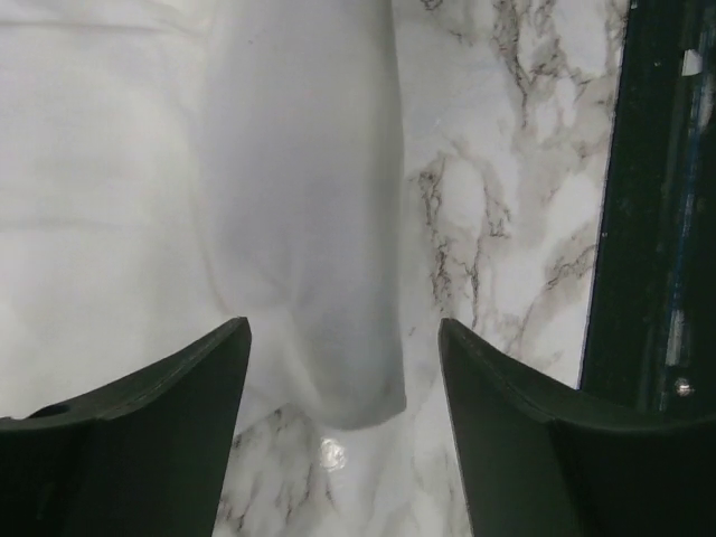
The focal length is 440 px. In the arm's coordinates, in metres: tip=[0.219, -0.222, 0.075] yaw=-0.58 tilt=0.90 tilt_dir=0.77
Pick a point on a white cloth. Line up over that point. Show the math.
White cloth: at (203, 150)
Where the gripper would land: (342, 329)
Gap right in the image ≈ -0.048 m
Gap up in the image ≈ 0.069 m
Image right, in the arm's axes = (cos(yaw), sin(yaw)) = (cos(-0.58), sin(-0.58)) = (0.836, -0.548)
Image up, in the arm's axes = (-sin(yaw), cos(yaw)) = (0.548, 0.836)
Move = gap right × image right + gap up × image up = -0.048 × (0.836, -0.548) + 0.069 × (0.548, 0.836) = (-0.002, 0.084) m
New position = tip + move = (0.219, -0.222) + (-0.002, 0.084) = (0.217, -0.138) m
Distance to move = √((-0.002)² + 0.084²) = 0.084 m
Lined up to begin with (within 0.02 m)? 0.084 ≥ 0.02, so no
